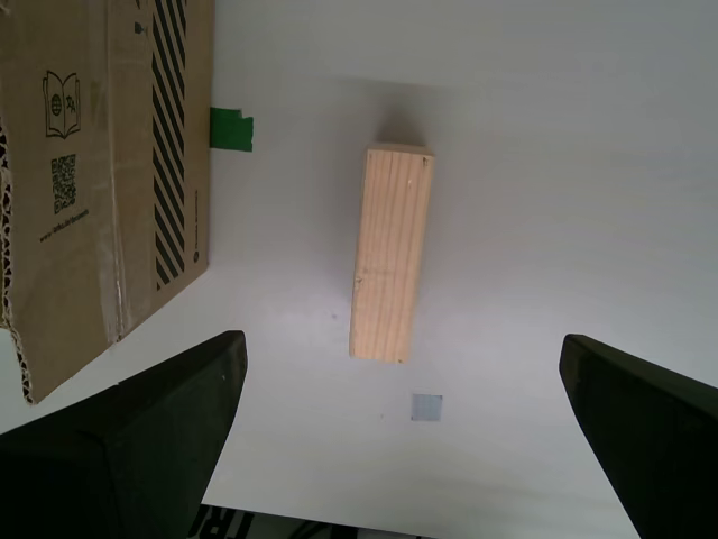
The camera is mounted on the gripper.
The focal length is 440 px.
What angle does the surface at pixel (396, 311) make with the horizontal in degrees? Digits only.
0
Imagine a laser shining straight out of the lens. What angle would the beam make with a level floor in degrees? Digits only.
70
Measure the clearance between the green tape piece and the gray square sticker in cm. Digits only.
22
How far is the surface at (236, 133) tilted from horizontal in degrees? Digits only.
3
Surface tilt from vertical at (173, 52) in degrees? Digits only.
0
